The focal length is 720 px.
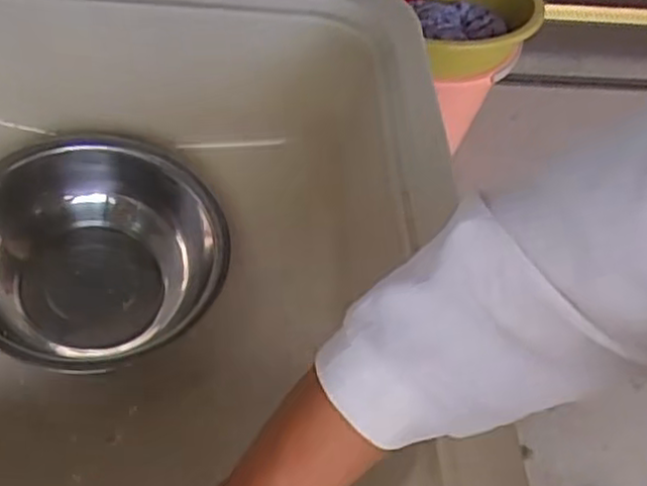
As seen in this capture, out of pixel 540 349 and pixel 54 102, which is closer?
pixel 540 349

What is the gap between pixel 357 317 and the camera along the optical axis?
35.7cm

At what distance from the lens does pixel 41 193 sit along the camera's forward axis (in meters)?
0.691

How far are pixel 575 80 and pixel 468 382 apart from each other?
1.714 metres

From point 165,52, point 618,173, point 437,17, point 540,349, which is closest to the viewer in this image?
point 618,173

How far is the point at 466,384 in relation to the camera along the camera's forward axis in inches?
13.35

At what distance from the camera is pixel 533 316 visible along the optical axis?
327 millimetres

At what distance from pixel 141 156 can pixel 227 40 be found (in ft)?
0.478

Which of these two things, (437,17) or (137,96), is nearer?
(137,96)

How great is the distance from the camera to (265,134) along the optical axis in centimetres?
78.6

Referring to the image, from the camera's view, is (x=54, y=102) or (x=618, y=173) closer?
(x=618, y=173)

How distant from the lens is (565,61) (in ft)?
6.124

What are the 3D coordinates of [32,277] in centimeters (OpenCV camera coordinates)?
(-28.7, 3.4, 67.8)

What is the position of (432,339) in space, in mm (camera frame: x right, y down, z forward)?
(47, 44, 336)

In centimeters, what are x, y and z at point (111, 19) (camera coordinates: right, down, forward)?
(-21.2, -22.3, 69.7)

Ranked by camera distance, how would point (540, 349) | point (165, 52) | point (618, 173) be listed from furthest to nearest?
point (165, 52) → point (540, 349) → point (618, 173)

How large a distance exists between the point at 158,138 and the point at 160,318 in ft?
0.728

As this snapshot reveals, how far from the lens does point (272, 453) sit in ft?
1.165

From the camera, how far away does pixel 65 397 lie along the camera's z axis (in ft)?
2.066

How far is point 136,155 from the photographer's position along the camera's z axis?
0.728m

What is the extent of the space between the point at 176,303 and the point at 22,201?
0.607ft

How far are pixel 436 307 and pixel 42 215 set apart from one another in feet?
1.613

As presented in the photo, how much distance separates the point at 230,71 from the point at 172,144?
105 mm
